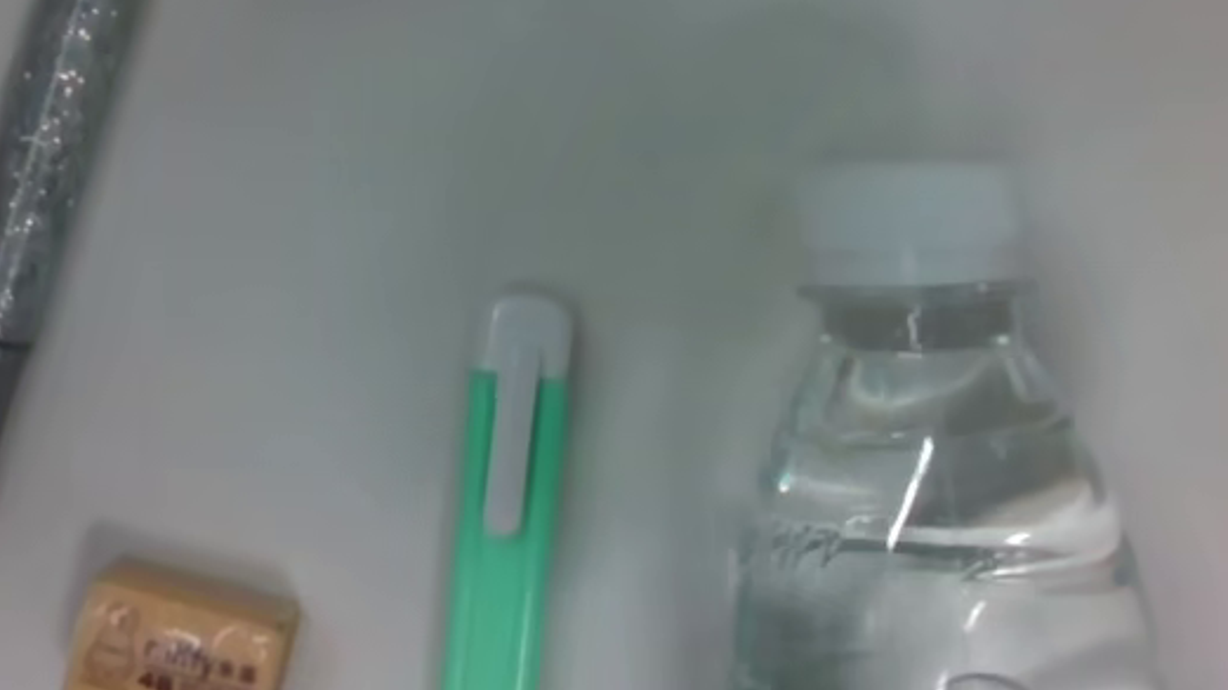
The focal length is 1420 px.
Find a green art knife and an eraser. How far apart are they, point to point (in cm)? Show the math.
Green art knife: at (496, 538), depth ~ 22.8 cm
Eraser: at (177, 639), depth ~ 22.7 cm
Offset across the image ~ 5.2 cm
Depth offset = 22.8 - 22.7 = 0.1 cm
Distance = sqrt(offset across the image**2 + depth offset**2) = sqrt(5.2**2 + 0.1**2) = 5.2 cm
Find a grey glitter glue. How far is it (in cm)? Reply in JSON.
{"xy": [36, 140], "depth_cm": 22.6}
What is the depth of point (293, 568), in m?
0.235
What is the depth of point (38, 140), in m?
0.226
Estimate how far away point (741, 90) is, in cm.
23.2
